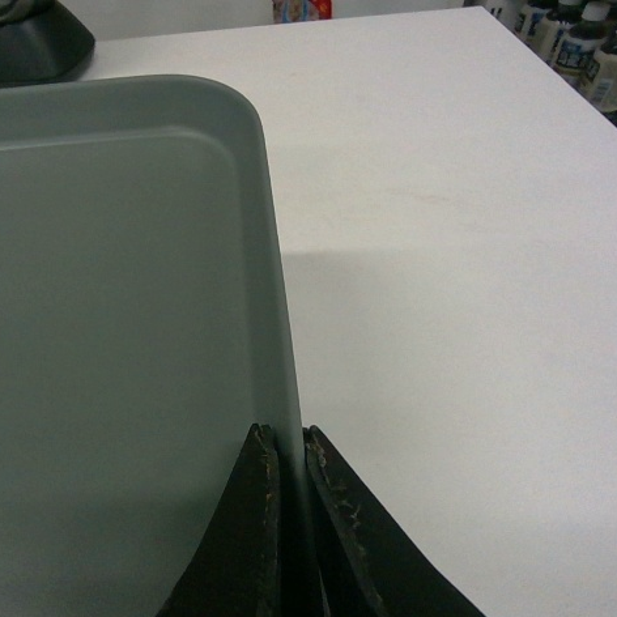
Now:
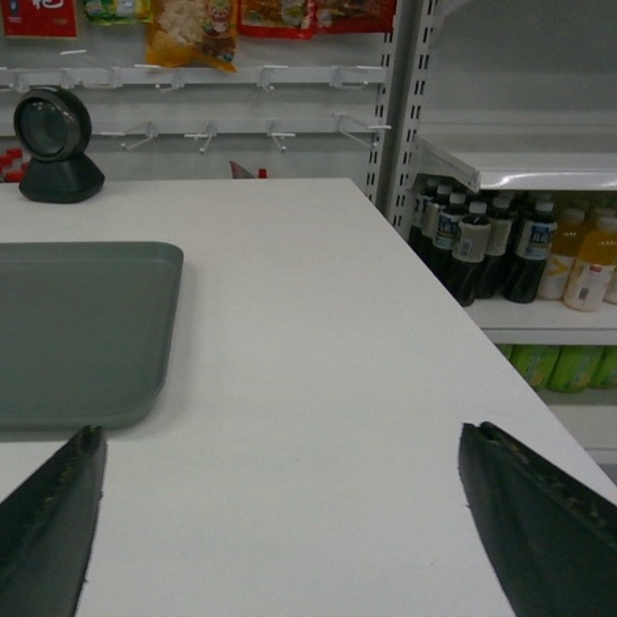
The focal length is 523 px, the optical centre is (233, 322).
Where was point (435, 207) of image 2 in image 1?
[554, 26]
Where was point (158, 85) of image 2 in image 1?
out of view
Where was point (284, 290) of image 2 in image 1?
[478, 302]
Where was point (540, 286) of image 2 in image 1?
out of view
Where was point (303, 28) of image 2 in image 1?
out of view
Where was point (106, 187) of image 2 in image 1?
[99, 56]
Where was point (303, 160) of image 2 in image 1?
out of view
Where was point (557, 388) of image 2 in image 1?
out of view
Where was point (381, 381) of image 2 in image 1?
out of view
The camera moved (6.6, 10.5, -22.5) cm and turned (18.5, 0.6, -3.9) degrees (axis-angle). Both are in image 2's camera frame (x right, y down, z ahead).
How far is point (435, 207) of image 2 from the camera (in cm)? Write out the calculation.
Same point in image 1: (554, 26)
Lens distortion: small
With the camera's turn undone = (554, 26) rotated by (-18.5, -0.6, 3.9) degrees = (524, 240)
Shift in x = 524 - 435 = 89 px
Pixels from centre = 524 - 233 = 291 px
Depth = (focal length * move right - pixels from centre * move ahead) / shift = (523 * 6.6 - 291 * (-22.5)) / 89 = (3451.8 - (-6547.5)) / 89 = 9999.3 / 89 = 112.4 cm
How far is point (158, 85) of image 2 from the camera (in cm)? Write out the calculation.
Same point in image 1: out of view, so can't triangulate
Estimated depth ~ 110.0 cm
